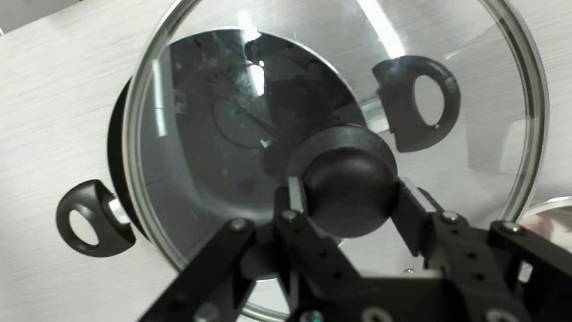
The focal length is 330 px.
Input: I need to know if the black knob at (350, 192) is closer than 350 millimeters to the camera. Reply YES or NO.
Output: YES
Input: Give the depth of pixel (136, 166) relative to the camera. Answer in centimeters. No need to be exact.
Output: around 20 centimeters
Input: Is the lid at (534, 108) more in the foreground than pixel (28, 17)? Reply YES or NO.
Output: YES
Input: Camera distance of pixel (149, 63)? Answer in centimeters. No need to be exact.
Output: around 19 centimeters
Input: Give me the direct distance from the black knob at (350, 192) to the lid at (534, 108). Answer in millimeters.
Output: around 127 millimeters
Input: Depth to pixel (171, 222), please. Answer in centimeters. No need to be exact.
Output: around 21 centimeters
